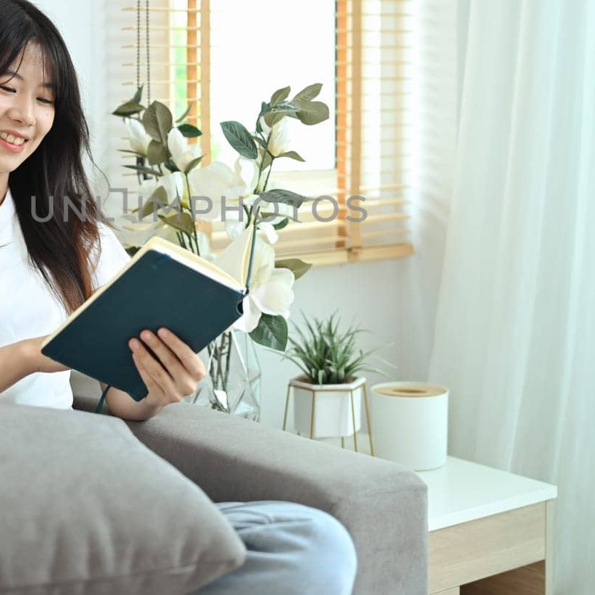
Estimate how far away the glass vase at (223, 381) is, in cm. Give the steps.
Edges: (235, 329), (235, 416)
Actual size ≈ 16.7 cm
Size in pixels = 416 - 329 = 87 px
Focal length ≈ 1060 px
Distance = focal length * actual size / size in pixels = 1060 * 16.7 / 87 = 203.5 cm
